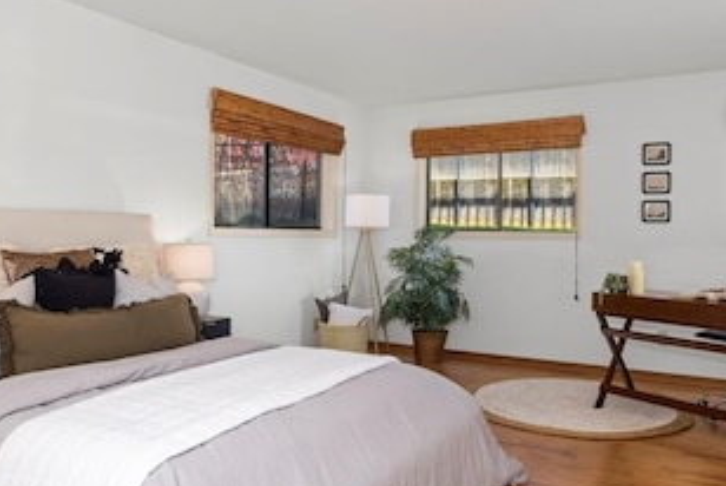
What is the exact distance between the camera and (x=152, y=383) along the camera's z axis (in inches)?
90.5

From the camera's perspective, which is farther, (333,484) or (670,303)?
(670,303)

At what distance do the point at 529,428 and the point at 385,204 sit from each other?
257 centimetres

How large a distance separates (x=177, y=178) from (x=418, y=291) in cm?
229

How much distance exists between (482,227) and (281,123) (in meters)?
2.09

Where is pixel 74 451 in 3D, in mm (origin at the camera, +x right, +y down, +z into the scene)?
(-750, 542, 1726)

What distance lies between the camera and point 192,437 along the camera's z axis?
1804 mm

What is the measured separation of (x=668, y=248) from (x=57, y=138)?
4.44m

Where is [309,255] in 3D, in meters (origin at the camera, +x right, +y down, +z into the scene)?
(-0.46, 0.11, 5.81)

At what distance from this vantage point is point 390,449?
2.27 m

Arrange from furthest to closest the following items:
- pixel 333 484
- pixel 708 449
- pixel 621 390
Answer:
pixel 621 390 > pixel 708 449 > pixel 333 484

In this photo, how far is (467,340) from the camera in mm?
6012

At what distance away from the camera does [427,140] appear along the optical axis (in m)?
6.10

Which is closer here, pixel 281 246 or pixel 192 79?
pixel 192 79

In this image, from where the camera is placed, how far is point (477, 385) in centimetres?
491

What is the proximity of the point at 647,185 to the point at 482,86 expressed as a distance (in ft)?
5.25

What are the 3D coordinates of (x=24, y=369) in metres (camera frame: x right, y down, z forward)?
(-1.25, 0.46, 2.45)

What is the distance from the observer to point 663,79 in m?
5.07

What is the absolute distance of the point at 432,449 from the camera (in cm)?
246

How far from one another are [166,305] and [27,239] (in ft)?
3.42

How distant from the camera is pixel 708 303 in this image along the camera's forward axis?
362 centimetres

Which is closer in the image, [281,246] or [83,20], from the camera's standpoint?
[83,20]

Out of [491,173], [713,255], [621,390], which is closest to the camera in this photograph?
[621,390]
